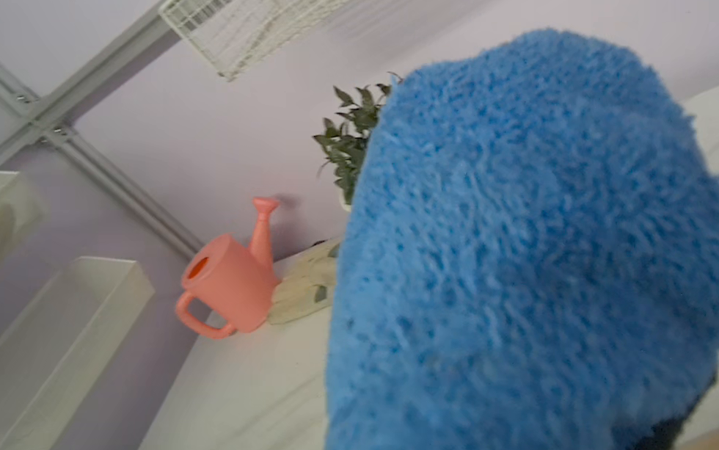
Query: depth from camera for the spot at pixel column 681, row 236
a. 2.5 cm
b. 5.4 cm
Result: b
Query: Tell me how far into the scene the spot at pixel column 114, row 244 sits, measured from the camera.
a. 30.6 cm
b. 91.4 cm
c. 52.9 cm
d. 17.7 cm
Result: b
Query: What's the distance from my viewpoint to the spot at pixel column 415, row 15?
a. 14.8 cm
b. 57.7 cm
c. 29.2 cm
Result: b
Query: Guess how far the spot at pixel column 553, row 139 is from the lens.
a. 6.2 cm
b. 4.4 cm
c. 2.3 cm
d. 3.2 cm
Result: a
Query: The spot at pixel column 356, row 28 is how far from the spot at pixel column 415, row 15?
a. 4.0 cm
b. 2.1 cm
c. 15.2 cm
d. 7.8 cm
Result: d
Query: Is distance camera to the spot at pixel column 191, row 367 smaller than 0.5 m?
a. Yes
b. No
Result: b
